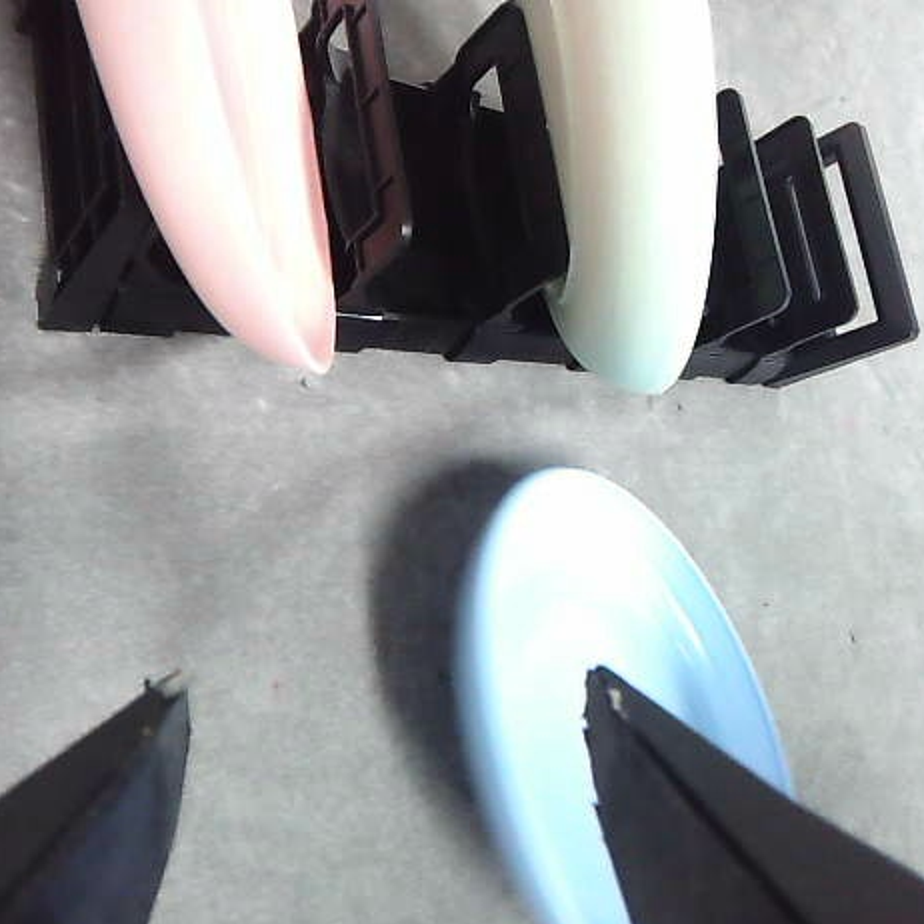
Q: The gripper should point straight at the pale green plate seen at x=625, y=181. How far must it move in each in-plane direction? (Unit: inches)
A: 2.5 inches right; 2.4 inches up
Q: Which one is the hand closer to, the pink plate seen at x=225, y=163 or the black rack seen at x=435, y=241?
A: the pink plate
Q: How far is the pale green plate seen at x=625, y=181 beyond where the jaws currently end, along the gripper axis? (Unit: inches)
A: around 6.2 inches
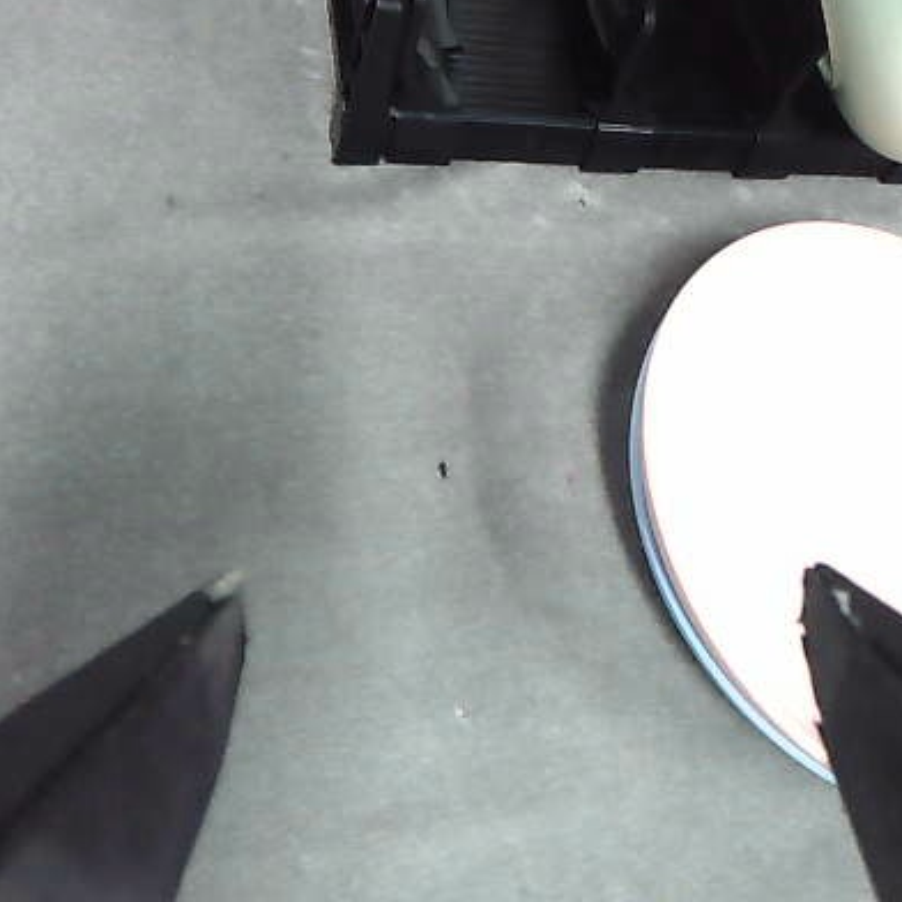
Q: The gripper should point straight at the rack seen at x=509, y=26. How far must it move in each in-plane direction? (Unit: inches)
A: 0.3 inches left; 1.9 inches up
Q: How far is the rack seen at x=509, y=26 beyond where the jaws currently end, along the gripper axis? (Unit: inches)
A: around 12.4 inches
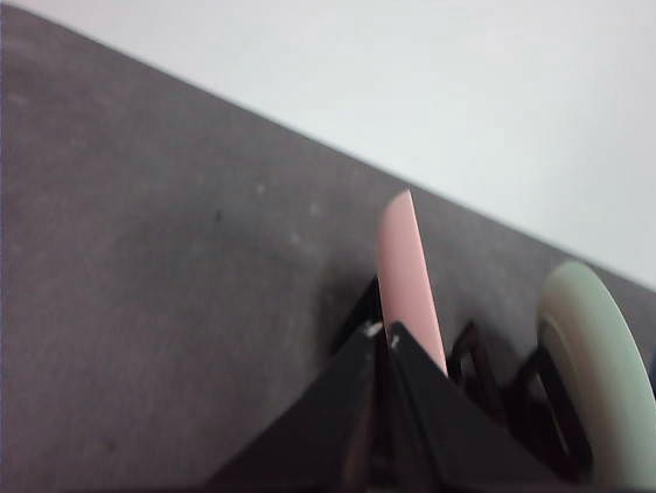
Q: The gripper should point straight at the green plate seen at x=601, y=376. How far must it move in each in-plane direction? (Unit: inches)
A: 5.1 inches right; 5.2 inches down
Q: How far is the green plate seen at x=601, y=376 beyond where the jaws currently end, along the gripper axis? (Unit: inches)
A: around 6.3 inches
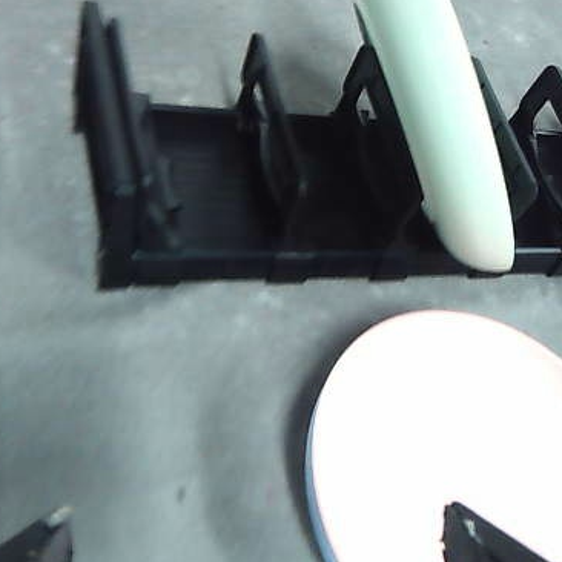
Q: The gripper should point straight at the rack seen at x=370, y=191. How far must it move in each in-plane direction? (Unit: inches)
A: 2.5 inches right; 0.8 inches up
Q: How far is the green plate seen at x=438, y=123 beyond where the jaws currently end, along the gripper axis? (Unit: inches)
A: around 8.0 inches
